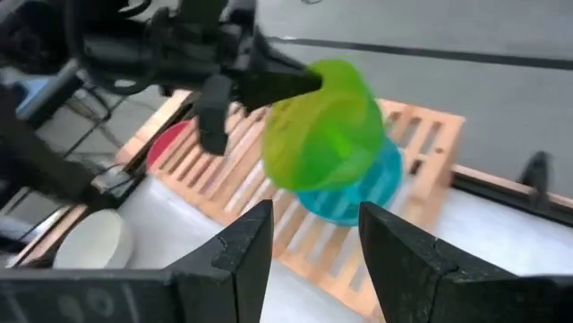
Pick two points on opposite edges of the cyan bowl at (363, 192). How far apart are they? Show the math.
Real size ≈ 10.8 cm
Edges: (318, 215), (402, 164)
Size in the image = √((402 - 318)² + (215 - 164)²) = 98 px
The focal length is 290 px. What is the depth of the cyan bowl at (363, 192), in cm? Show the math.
Distance = focal length × real size / size in the image = 290 × 10.8 / 98 = 32.0 cm
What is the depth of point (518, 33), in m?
1.702
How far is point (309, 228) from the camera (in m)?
0.343
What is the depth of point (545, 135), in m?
1.308
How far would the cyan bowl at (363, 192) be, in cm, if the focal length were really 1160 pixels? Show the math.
Distance = focal length × real size / size in the image = 1160 × 10.8 / 98 = 127.8 cm
